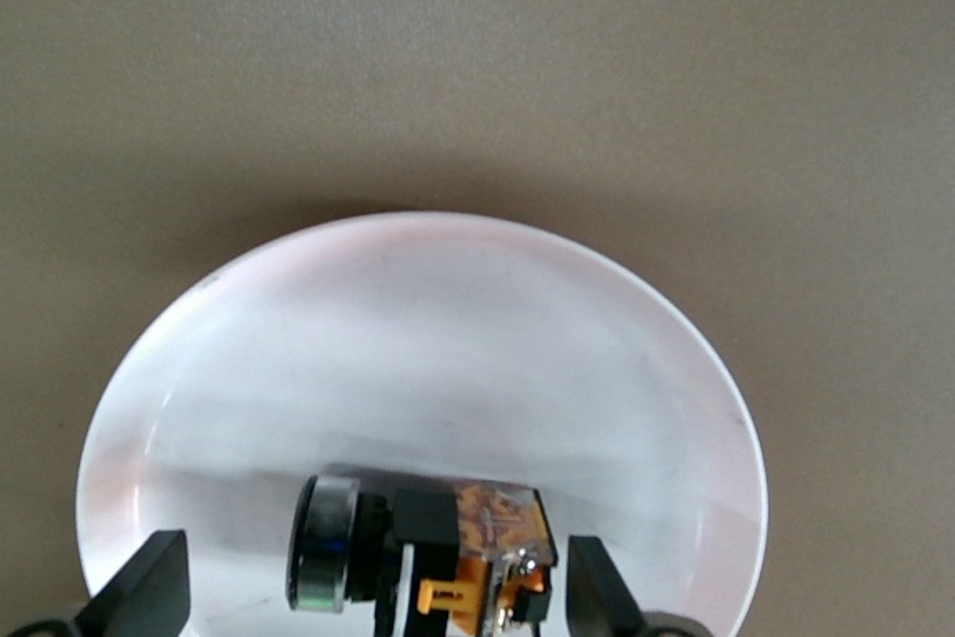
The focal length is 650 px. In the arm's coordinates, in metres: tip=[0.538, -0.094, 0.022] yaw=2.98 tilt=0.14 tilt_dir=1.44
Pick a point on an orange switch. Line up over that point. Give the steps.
Orange switch: at (422, 559)
Going straight down, the gripper lands at: (383, 551)
Offset right in the image ≈ 0.010 m
Offset up in the image ≈ 0.001 m
Image right, in the arm's axes = (cos(yaw), sin(yaw)) = (cos(2.98), sin(2.98)) = (-0.987, 0.161)
Image up, in the arm's axes = (-sin(yaw), cos(yaw)) = (-0.161, -0.987)
Move = offset right * image right + offset up * image up = 0.010 * (-0.987, 0.161) + 0.001 * (-0.161, -0.987) = (-0.010, 0.001) m
Goal = tip + move = (0.538, -0.094) + (-0.010, 0.001) = (0.528, -0.093) m
Distance to move = sqrt((-0.010)^2 + 0.001^2) = 0.010 m
Lined up already (within 0.02 m)? 0.010 < 0.02, so yes
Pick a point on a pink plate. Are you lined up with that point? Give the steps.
Pink plate: at (422, 331)
Going straight down, the gripper lands at: (383, 551)
Offset right in the image ≈ 0.011 m
Offset up in the image ≈ 0.051 m
Image right, in the arm's axes = (cos(yaw), sin(yaw)) = (cos(2.98), sin(2.98)) = (-0.987, 0.161)
Image up, in the arm's axes = (-sin(yaw), cos(yaw)) = (-0.161, -0.987)
Move = offset right * image right + offset up * image up = 0.011 * (-0.987, 0.161) + 0.051 * (-0.161, -0.987) = (-0.019, -0.049) m
Goal = tip + move = (0.538, -0.094) + (-0.019, -0.049) = (0.519, -0.143) m
Distance to move = sqrt((-0.019)^2 + (-0.049)^2) = 0.053 m
Lined up (within 0.02 m)? 0.053 >= 0.02, so no
